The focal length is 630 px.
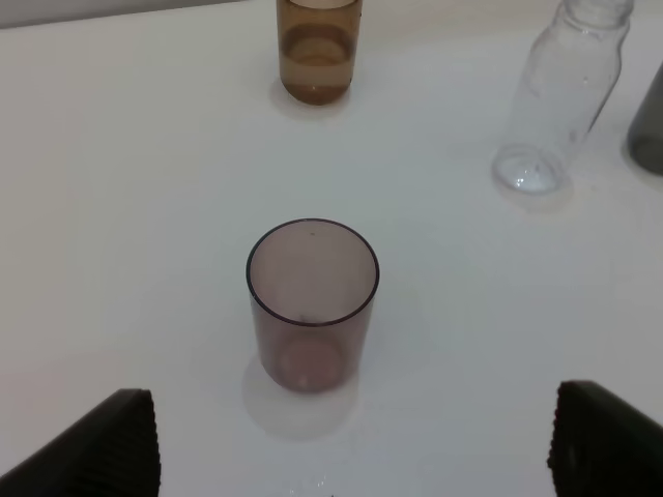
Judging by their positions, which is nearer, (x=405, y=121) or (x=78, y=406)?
(x=78, y=406)

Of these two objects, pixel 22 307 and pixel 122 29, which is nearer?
pixel 22 307

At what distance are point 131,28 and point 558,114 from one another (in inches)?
15.39

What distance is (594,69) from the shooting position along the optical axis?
1.300ft

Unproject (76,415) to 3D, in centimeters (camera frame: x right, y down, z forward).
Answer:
(-13.8, 9.3, 34.6)

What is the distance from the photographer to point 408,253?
43.4cm

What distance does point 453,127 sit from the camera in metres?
0.525

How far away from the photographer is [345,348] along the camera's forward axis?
0.324 meters

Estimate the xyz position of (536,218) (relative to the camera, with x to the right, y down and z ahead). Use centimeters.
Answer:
(15.0, -1.9, 46.3)

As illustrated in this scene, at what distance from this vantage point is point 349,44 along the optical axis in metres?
0.497

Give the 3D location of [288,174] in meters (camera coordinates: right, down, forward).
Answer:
(-0.032, -0.053, 0.477)

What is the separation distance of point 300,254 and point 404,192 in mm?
160

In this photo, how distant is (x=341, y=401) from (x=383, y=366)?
35 millimetres

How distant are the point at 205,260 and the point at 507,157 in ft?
0.773

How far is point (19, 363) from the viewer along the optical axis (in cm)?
36.4

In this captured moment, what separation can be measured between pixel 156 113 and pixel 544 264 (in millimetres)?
321

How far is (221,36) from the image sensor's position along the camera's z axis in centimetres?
58.8

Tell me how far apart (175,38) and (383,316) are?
34.5cm

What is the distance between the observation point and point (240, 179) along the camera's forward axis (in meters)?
0.470

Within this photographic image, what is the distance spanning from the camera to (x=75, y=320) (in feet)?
1.261
